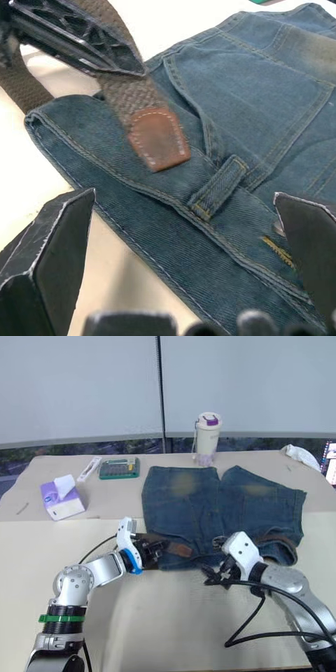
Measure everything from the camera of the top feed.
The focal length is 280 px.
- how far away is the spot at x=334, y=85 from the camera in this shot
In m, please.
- 0.277 m
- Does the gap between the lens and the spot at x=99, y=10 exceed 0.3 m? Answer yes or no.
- no
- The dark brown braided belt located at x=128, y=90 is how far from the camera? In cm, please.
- 16.8 cm
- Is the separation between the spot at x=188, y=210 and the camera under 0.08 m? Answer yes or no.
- no
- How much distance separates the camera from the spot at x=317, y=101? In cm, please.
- 25.3 cm
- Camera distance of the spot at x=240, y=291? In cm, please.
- 12.8 cm
